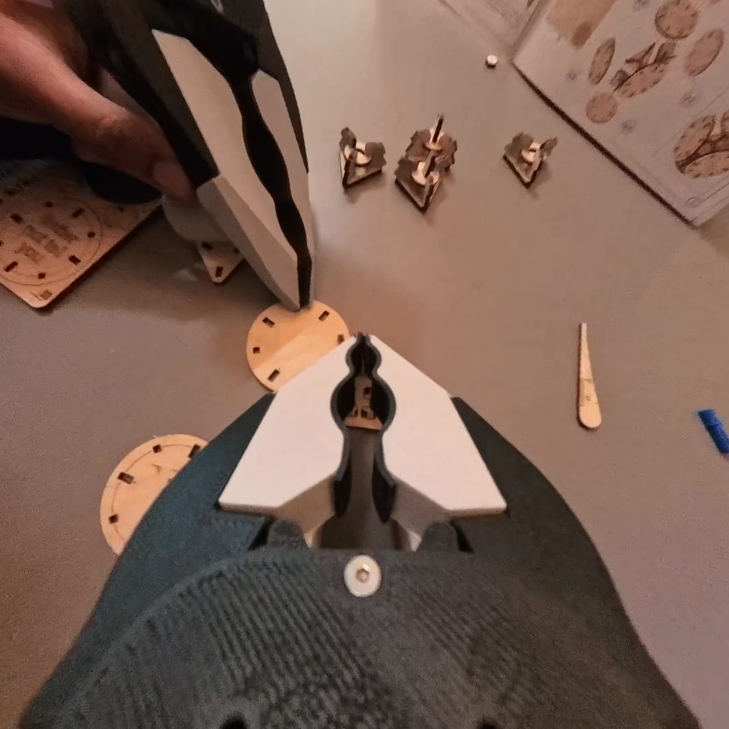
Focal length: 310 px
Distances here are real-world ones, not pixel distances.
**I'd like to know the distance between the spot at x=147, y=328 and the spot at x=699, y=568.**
In the real scene, the spot at x=147, y=328 and the spot at x=699, y=568 are separated by 29.5cm, point to point.

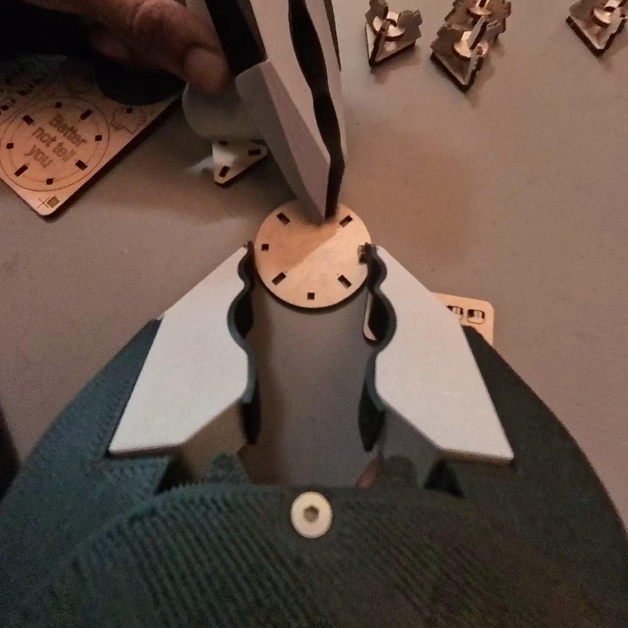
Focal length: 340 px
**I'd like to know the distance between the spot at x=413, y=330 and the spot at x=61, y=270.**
In the real scene, the spot at x=413, y=330 and the spot at x=61, y=270 are separated by 15.5cm, point to point.

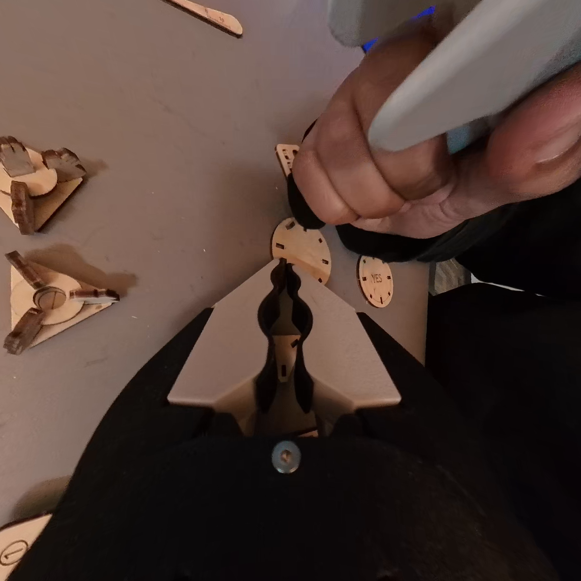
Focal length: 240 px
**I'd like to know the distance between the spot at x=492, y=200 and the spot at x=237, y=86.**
In the real scene, the spot at x=492, y=200 and the spot at x=237, y=86 are separated by 16.3cm, point to point.

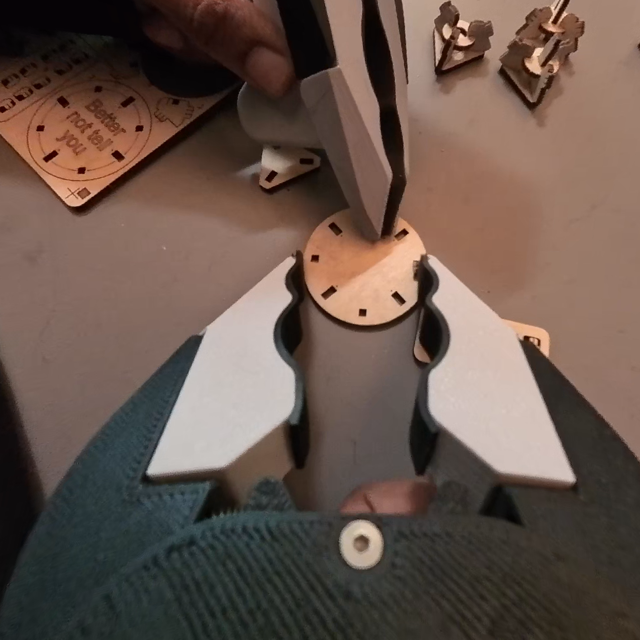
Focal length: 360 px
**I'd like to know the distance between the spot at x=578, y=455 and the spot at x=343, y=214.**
In the real scene, the spot at x=578, y=455 and the spot at x=343, y=214 are separated by 12.4cm, point to point.

